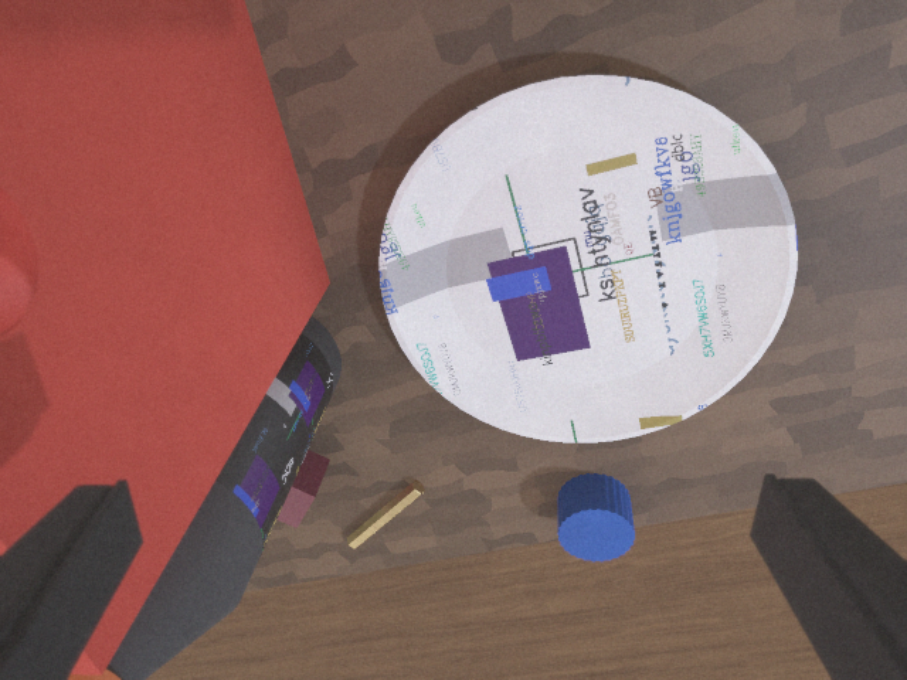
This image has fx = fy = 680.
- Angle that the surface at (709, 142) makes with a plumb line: 68 deg
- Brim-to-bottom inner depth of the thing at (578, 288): 1.0 centimeters
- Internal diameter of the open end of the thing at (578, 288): 15.6 centimeters
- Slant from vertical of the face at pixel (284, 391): 0 deg
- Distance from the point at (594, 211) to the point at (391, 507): 19.0 centimeters
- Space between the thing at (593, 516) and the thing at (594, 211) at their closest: 3.1 centimeters
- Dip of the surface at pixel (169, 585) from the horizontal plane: 64 deg
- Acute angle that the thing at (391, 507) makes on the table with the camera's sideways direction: 51 deg
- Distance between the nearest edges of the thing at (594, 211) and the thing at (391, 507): 6.3 centimeters
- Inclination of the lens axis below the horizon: 56 deg
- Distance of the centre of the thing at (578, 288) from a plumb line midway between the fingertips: 5.1 centimeters
